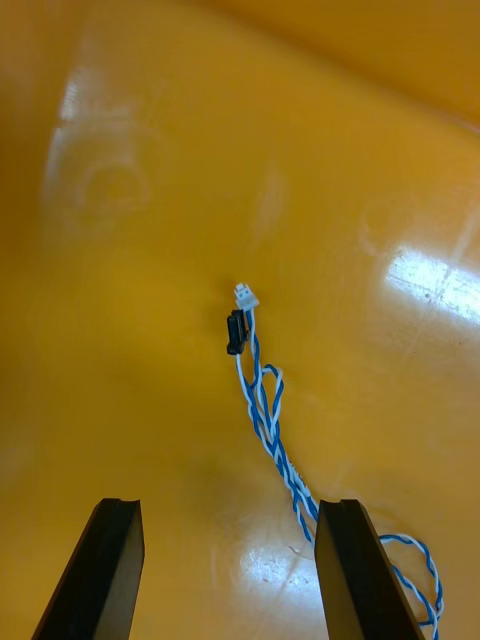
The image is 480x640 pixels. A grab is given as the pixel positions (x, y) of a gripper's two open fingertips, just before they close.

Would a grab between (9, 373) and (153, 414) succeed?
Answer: No

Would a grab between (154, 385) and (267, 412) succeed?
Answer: No

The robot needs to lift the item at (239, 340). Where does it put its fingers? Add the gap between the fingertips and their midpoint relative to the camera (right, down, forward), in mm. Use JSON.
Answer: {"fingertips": [[195, 301], [283, 328]], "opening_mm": 28, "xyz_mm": [3, -1, 121]}

